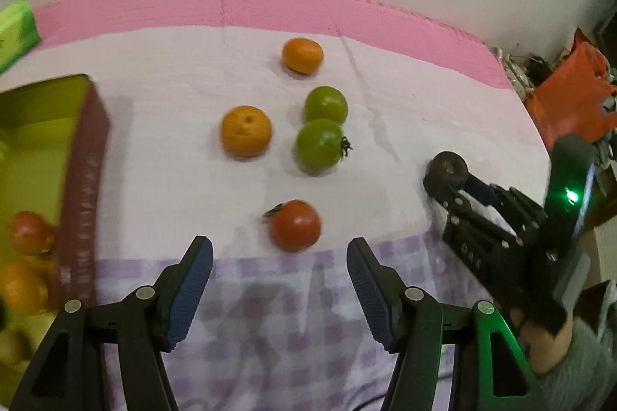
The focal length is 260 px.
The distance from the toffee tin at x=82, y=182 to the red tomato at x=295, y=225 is 134 millimetres.
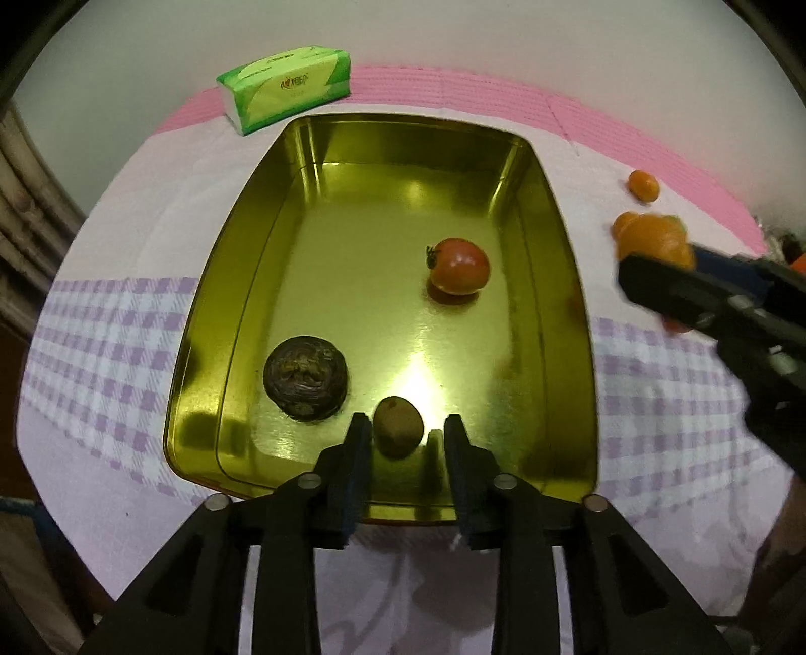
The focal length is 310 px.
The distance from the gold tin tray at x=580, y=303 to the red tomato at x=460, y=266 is 63 millimetres.
